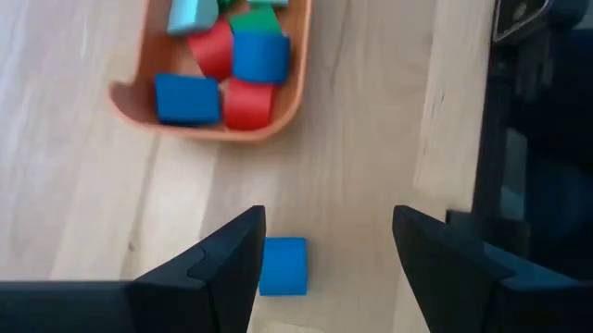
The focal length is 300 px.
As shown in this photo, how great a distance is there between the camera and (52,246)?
0.20 m

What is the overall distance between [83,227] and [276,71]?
17.0 centimetres

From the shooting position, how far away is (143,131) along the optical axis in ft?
0.71

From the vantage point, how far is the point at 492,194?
0.730 feet

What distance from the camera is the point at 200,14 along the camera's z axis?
7.64 inches

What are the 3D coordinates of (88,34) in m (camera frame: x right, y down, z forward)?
(-0.158, -0.101, 0.222)

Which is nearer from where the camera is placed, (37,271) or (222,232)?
(222,232)

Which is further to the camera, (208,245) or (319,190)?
(319,190)

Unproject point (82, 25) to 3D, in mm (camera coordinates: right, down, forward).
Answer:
(-163, -109, 223)

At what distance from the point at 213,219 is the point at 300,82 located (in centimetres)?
11.2

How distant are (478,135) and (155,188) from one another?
242 millimetres

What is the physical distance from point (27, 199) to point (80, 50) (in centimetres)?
11.3

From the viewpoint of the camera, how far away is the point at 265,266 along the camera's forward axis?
0.622 ft

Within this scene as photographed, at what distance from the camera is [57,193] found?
0.21m

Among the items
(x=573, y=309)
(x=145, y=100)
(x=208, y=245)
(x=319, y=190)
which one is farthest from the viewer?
(x=319, y=190)

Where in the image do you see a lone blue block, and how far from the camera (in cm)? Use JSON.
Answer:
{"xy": [283, 265], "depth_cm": 19.0}

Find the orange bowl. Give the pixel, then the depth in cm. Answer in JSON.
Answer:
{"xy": [279, 125], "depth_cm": 16.3}

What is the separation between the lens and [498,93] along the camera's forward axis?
0.23 m

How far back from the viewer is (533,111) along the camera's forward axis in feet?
0.72
